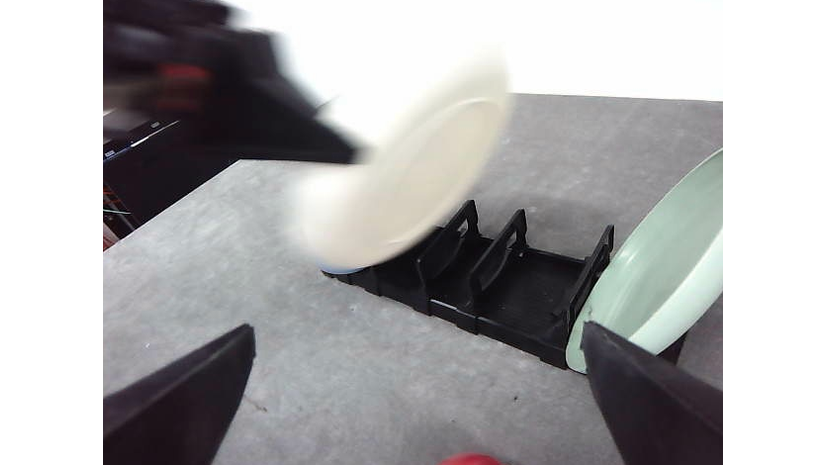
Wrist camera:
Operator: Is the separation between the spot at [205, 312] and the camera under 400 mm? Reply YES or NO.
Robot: NO
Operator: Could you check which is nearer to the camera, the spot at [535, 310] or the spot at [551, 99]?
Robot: The spot at [535, 310] is nearer the lens.
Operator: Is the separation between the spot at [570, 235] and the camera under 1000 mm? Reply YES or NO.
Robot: YES
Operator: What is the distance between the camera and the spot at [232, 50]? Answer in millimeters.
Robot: Around 195 mm.
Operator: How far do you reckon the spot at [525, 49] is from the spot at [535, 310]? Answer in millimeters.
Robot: ~493 mm
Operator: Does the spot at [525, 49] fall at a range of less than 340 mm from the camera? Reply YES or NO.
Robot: NO
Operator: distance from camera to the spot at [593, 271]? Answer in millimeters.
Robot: Estimated at 383 mm.
